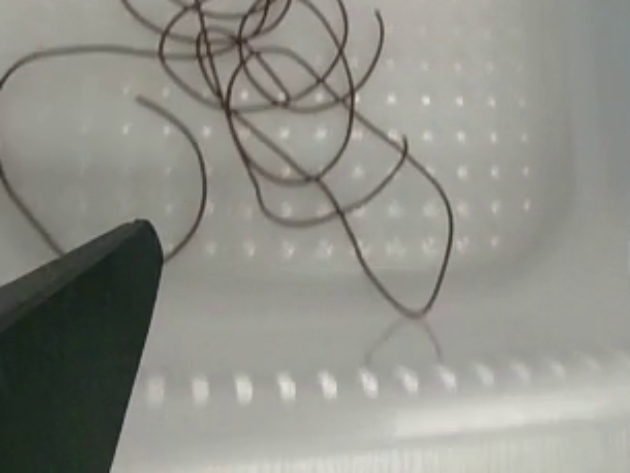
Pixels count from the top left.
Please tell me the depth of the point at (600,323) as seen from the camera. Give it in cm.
40.9 cm.
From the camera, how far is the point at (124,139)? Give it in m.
0.373 m.
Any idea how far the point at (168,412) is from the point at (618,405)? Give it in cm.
13.5 cm.
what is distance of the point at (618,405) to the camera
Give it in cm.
25.0 cm.
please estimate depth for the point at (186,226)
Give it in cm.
37.6 cm.
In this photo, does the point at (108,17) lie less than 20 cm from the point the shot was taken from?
Nope.
